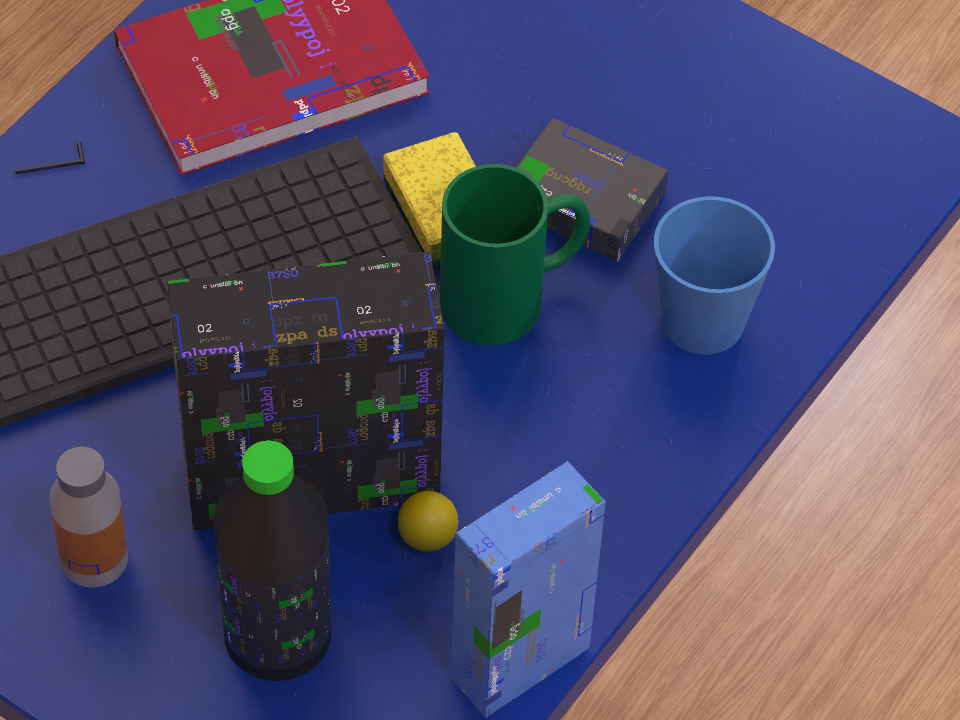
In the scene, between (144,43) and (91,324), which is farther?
(144,43)

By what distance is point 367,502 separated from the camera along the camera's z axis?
2008mm

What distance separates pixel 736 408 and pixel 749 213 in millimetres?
134

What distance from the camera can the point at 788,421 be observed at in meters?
2.076

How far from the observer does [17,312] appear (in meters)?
2.081

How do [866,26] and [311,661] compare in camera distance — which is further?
[866,26]

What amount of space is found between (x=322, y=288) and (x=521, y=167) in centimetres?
31.8

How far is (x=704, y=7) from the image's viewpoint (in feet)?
7.487

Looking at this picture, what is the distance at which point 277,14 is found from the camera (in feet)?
7.354

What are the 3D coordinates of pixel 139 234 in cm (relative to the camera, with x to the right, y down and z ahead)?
(-23.9, -8.8, 212.3)

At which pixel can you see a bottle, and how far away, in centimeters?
(88, 519), 191.2 centimeters

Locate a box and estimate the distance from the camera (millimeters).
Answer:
[596, 181], 2147 millimeters

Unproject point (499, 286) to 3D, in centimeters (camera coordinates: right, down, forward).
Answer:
(1.3, -5.0, 204.1)

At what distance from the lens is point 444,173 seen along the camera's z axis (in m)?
2.147

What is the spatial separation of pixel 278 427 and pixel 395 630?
15.7 centimetres

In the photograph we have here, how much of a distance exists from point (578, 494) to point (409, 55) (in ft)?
1.702

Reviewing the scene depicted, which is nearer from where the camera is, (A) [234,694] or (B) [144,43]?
(A) [234,694]

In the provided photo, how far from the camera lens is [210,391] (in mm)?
1876

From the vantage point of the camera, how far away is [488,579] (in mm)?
1794
